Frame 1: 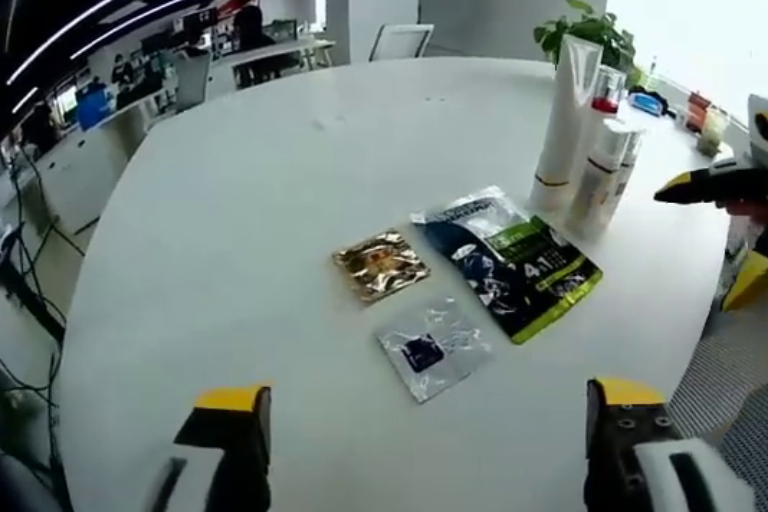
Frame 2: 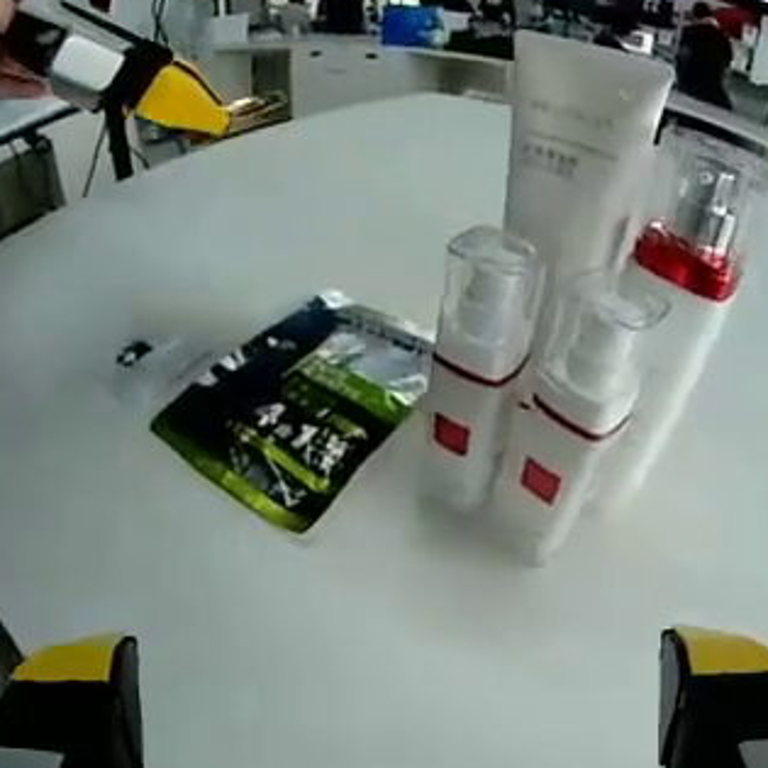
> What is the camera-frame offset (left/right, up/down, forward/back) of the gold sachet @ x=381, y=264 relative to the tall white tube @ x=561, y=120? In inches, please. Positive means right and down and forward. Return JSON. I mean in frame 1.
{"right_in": -6.5, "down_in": 5.3, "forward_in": 0.3}
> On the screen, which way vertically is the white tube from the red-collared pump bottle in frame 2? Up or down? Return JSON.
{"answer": "up"}
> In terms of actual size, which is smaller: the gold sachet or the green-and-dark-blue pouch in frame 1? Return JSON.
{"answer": "gold sachet"}
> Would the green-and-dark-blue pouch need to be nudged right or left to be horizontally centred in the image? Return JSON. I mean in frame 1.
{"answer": "left"}
